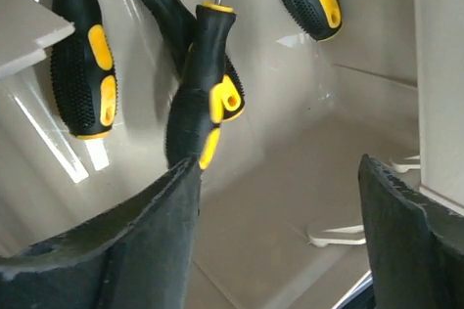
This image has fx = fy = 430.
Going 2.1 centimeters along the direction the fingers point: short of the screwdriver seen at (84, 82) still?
Yes.
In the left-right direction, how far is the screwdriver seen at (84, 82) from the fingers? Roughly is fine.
0.08 meters to the left.
